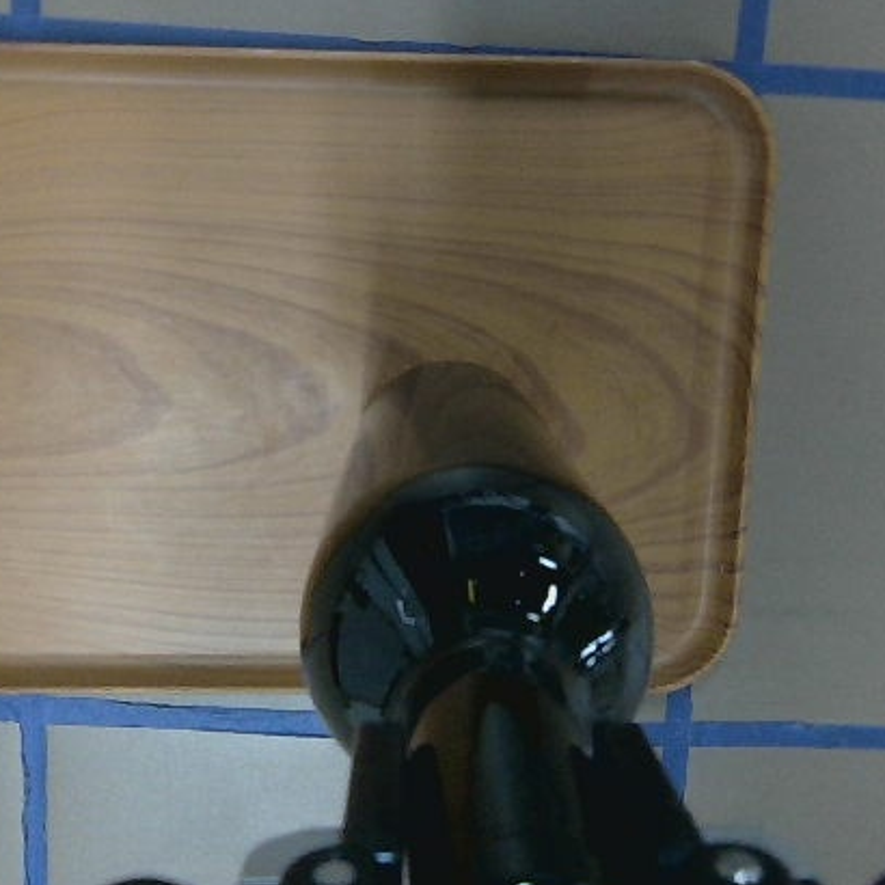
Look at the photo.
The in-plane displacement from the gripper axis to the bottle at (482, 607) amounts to 0.2 cm to the left and 2.3 cm up.
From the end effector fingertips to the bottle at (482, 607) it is 3.2 cm.
